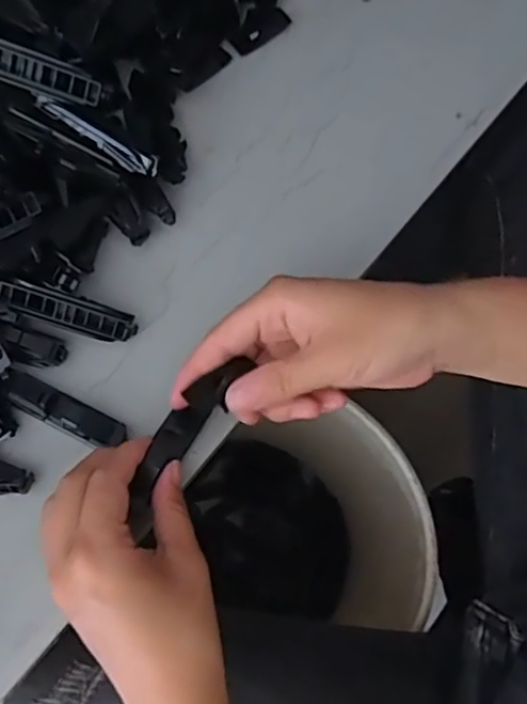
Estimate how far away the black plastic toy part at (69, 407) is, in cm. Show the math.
Edges: (2, 380), (124, 441)
Real span ≈ 7.5 cm
Span in pixels = √((124 - 2)² + (441 - 380)²) = 136 px
Focal length ≈ 630 px
Distance = focal length · real span / span in pixels = 630 · 7.5 / 136 = 34.7 cm
